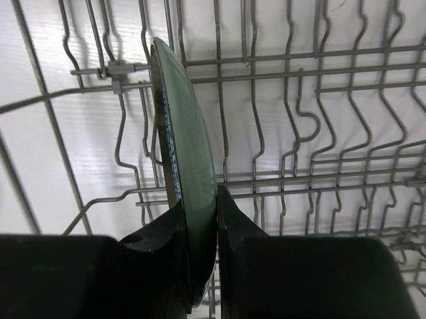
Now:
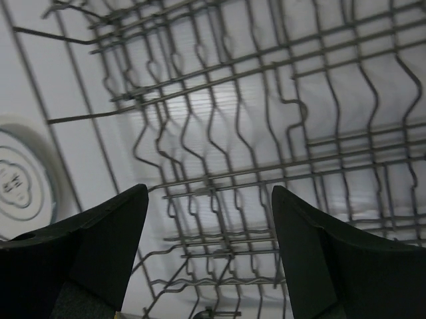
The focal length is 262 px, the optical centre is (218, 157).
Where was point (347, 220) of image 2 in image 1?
[328, 231]
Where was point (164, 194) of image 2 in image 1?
[138, 200]
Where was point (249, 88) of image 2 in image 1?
[266, 91]
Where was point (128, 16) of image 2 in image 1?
out of view
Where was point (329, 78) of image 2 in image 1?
[351, 98]
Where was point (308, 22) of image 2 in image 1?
[346, 34]
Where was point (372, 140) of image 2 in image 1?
[368, 164]
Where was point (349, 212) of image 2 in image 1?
[331, 224]
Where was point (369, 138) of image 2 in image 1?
[367, 162]
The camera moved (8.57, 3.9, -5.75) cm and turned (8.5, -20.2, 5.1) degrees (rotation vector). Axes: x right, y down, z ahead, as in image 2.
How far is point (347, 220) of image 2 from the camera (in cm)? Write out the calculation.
Match in image 1: (328, 231)
Lens distortion: small
Corrected for the turn = (328, 231) rotated by (-8.5, 20.2, -5.1) degrees = (487, 284)
Parallax in x = 487 - 347 = 140 px
Pixels from centre = 487 - 218 = 269 px
Depth = (focal length · move right - pixels from centre · move ahead) / parallax = (262 · 8.57 - 269 · (-5.75)) / 140 = (2245.34 - (-1546.75)) / 140 = 3792.09 / 140 = 27.1 cm
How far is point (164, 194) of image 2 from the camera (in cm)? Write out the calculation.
Match in image 1: (138, 200)
Lens distortion: small
Corrected for the turn = (138, 200) rotated by (-8.5, 20.2, -5.1) degrees = (237, 242)
Parallax in x = 237 - 164 = 73 px
Pixels from centre = 237 - 218 = 19 px
Depth = (focal length · move right - pixels from centre · move ahead) / parallax = (262 · 8.57 - 19 · (-5.75)) / 73 = (2245.34 - (-109.25)) / 73 = 2354.59 / 73 = 32.3 cm
